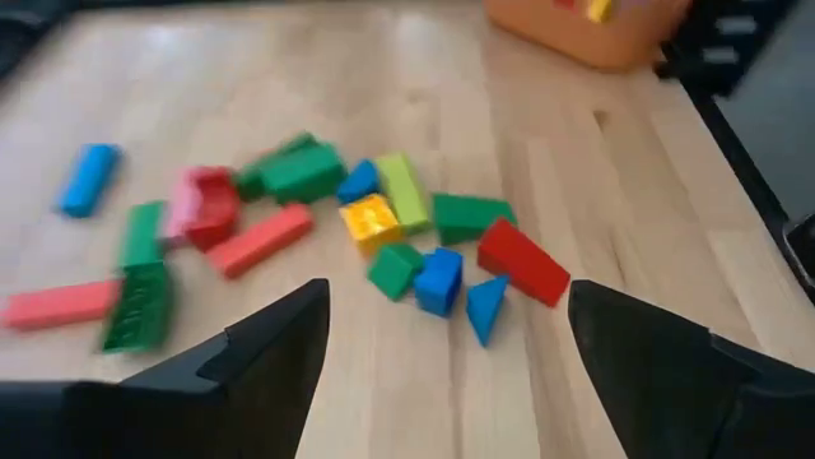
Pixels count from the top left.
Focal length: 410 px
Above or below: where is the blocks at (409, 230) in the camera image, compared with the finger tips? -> above
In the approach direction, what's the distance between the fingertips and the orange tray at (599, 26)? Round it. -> about 32cm
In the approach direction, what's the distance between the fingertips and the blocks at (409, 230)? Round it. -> about 19cm
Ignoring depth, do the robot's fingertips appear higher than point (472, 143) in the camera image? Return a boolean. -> false
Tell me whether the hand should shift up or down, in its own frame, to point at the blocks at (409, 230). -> down
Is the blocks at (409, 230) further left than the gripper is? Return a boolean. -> true
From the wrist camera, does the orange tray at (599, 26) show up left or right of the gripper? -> right
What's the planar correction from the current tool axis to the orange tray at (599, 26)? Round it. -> right 16cm and up 11cm
